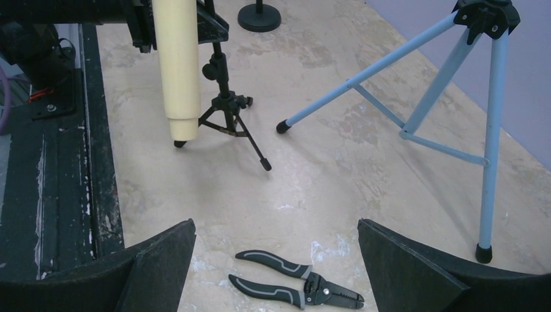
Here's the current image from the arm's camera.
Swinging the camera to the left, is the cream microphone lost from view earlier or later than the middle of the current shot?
Later
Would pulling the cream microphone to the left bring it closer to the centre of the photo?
No
